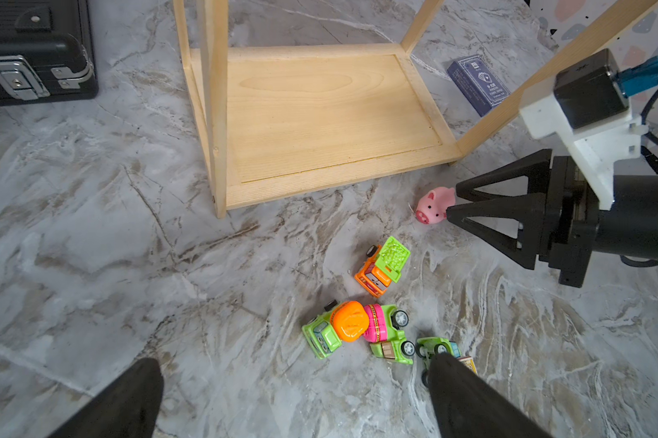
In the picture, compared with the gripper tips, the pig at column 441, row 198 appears higher.
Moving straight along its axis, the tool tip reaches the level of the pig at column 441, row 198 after 8 inches.
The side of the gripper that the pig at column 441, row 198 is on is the right.
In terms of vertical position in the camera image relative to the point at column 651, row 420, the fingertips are further up.
